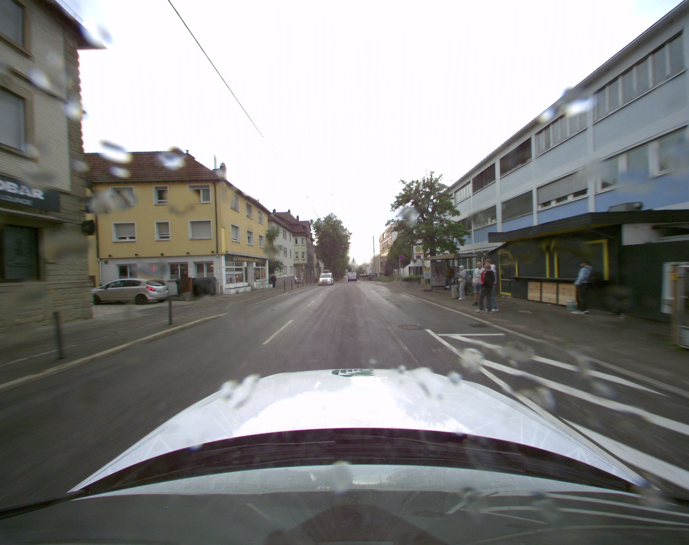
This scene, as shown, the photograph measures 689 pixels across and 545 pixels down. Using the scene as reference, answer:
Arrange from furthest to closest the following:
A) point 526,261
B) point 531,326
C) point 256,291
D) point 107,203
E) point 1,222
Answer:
point 256,291 > point 526,261 > point 107,203 > point 1,222 > point 531,326

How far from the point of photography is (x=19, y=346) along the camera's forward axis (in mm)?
6264

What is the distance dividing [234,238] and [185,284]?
796 cm

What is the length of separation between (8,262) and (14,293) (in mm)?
1016

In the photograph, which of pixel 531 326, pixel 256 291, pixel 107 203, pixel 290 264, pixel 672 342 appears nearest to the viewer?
pixel 672 342

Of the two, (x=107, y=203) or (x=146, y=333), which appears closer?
(x=146, y=333)

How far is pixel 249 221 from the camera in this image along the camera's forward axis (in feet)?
86.7

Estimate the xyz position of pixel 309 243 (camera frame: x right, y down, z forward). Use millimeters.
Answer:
(-10729, -7389, 69333)

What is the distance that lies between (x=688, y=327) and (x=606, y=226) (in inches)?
175

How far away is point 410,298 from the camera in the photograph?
50.6 ft

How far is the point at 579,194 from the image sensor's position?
13376mm

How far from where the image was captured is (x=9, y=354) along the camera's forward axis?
5.45m

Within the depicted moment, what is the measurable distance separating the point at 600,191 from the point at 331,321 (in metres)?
14.1

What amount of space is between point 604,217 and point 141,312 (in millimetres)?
17340

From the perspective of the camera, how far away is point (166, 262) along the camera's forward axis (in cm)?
2048

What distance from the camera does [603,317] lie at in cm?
736

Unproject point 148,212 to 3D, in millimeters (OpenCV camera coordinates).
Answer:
(-15808, -4567, 20289)

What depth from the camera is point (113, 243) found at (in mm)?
20284

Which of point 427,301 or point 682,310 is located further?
point 427,301

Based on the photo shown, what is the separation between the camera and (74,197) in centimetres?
948

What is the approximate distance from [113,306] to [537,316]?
62.2 feet

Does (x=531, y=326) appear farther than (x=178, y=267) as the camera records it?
No

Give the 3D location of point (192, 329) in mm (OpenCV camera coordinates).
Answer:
(-4873, 1775, 8006)
